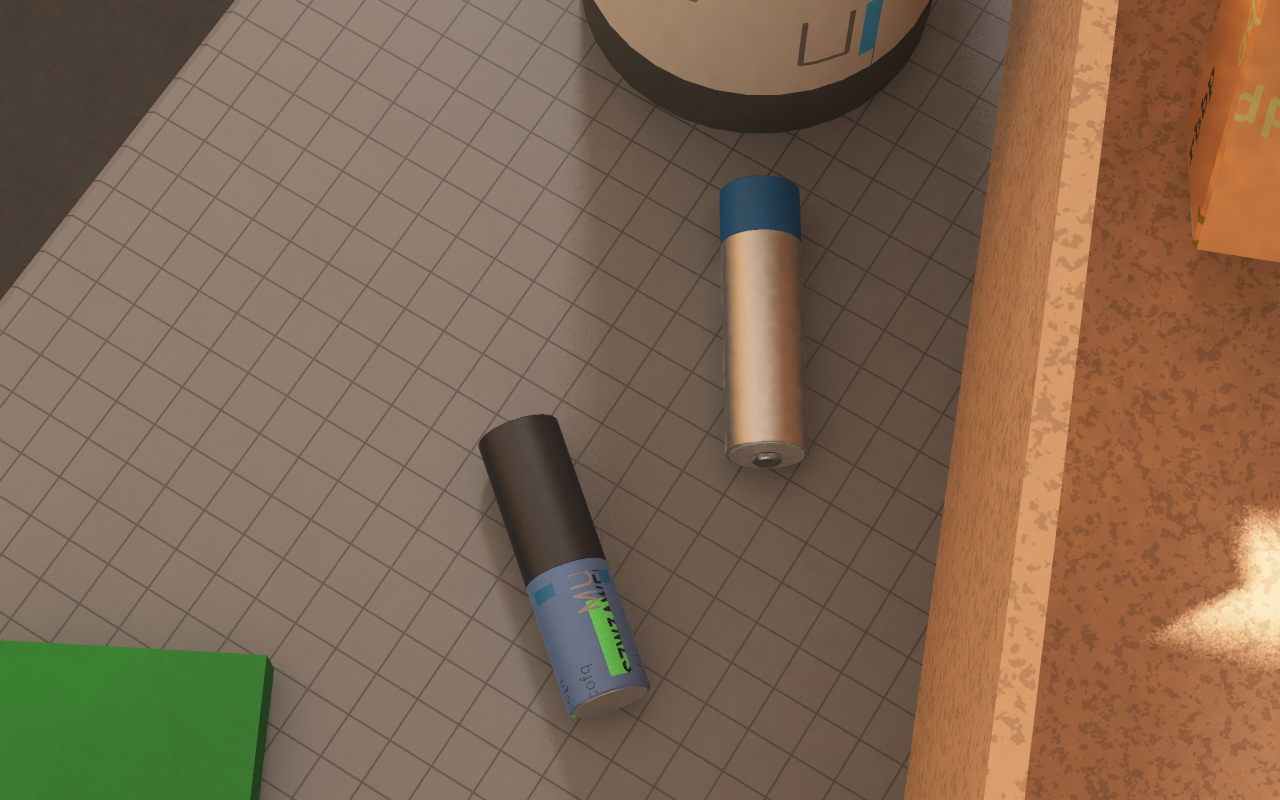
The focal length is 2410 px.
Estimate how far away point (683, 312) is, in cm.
42.9
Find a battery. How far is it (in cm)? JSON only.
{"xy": [563, 566], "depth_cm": 39.7}
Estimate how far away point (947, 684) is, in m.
0.35
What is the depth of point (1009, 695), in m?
0.28
